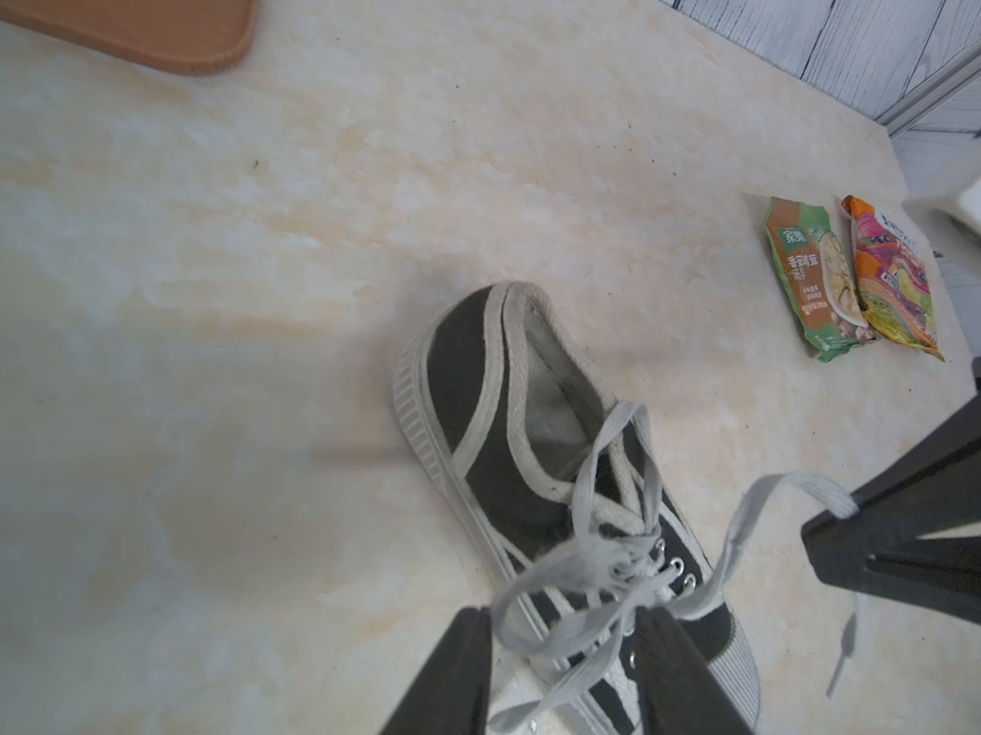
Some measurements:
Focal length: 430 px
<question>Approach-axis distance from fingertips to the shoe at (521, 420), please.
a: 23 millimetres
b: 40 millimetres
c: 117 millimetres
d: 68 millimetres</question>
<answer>d</answer>
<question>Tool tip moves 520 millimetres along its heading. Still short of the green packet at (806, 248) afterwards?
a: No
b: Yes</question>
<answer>a</answer>
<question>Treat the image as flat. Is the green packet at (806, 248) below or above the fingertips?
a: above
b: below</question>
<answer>a</answer>
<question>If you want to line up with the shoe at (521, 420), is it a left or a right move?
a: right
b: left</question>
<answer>b</answer>
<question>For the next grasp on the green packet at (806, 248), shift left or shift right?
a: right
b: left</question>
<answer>a</answer>
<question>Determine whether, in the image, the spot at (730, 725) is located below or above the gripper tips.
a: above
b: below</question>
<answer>b</answer>
